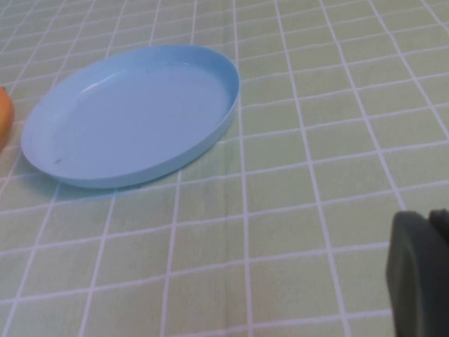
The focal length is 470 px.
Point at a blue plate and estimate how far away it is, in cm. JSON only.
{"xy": [128, 115], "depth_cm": 40.4}
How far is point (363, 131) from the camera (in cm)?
35.0
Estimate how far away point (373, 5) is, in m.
0.494
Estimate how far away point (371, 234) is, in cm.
28.0
